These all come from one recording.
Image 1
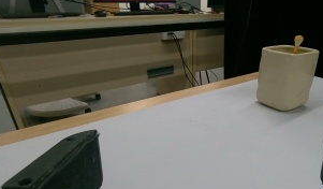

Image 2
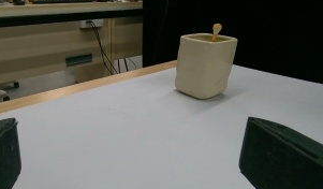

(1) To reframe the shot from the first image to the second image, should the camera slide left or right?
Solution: right
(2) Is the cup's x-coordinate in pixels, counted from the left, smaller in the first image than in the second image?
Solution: no
